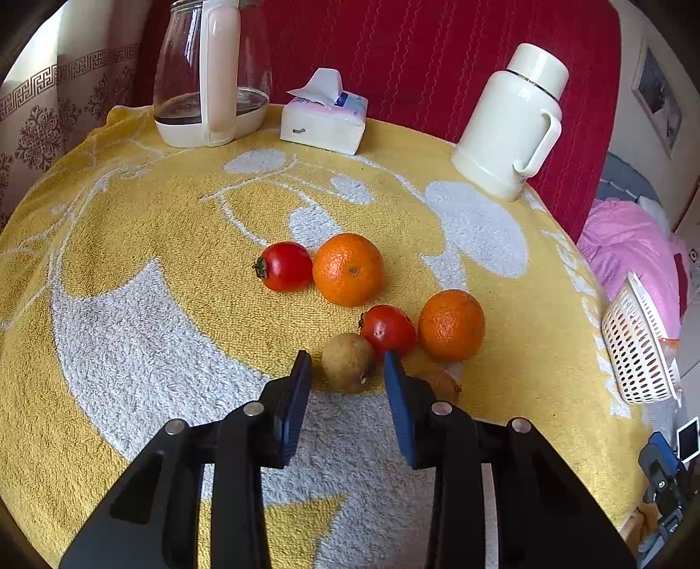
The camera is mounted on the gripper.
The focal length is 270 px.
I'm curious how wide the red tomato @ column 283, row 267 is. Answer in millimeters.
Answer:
The red tomato @ column 283, row 267 is approximately 31 mm in width.
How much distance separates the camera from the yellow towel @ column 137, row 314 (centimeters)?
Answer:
Seen from the camera, the yellow towel @ column 137, row 314 lies at a depth of 11.6 cm.
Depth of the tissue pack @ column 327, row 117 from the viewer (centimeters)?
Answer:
The range from the camera to the tissue pack @ column 327, row 117 is 24.8 cm.
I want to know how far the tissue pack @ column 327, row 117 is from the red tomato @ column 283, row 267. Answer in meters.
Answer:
From the tissue pack @ column 327, row 117 to the red tomato @ column 283, row 267 it is 0.206 m.
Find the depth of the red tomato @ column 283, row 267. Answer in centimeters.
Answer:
Seen from the camera, the red tomato @ column 283, row 267 lies at a depth of 13.8 cm.
